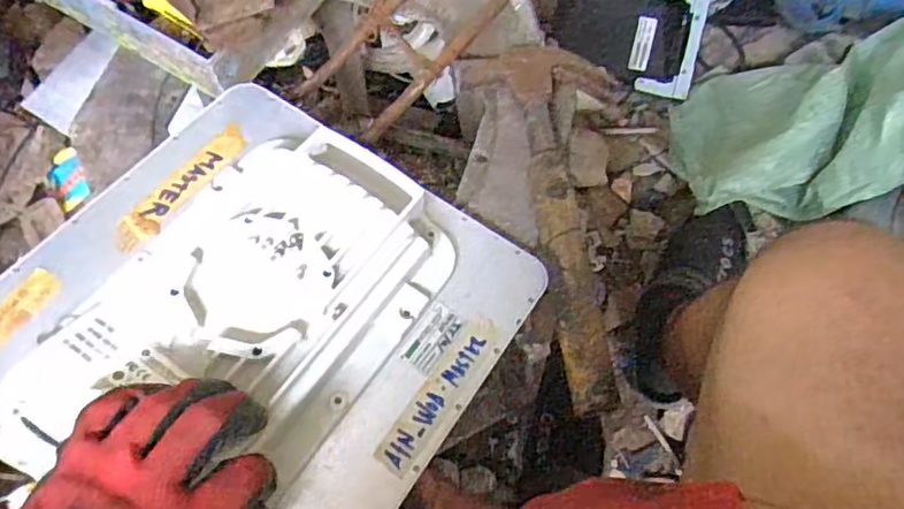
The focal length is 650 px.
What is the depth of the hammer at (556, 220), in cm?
49.7
